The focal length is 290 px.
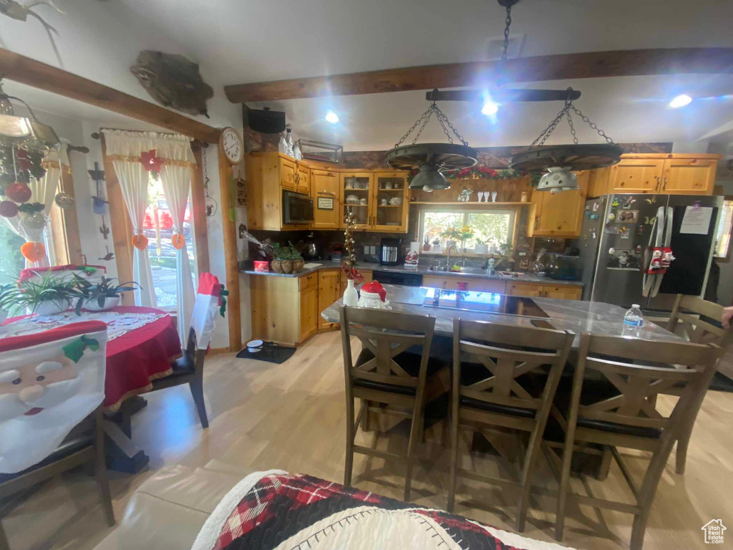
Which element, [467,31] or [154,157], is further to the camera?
[154,157]

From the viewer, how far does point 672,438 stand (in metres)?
1.23

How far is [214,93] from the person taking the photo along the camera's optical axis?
273 centimetres

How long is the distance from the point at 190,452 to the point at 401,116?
3.54 metres

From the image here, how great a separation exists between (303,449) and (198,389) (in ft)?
2.83

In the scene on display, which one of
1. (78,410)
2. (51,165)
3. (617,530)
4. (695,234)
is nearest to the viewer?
(78,410)

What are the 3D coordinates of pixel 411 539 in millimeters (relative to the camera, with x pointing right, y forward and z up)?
(108, 690, -638)

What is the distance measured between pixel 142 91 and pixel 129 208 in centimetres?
112

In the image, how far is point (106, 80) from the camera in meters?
1.90

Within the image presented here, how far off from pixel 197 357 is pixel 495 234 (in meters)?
3.97

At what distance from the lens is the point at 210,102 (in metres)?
2.71

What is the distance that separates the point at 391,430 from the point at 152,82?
3.19 m

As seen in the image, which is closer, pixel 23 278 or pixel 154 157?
pixel 23 278

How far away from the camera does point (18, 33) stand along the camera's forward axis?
1521 millimetres

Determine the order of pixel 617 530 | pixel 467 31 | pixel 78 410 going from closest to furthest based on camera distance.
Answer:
pixel 78 410, pixel 617 530, pixel 467 31

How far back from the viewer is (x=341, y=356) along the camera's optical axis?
3287mm

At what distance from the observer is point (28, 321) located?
1.80 meters

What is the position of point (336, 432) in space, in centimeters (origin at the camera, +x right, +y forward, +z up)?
(-22, 210, -115)

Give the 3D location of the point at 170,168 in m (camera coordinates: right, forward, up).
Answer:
(-1.89, 2.76, 1.02)

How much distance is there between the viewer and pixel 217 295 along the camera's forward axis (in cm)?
205

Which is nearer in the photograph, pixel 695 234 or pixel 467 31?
pixel 467 31

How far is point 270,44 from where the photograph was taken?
2.13 meters

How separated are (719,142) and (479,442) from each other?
448cm
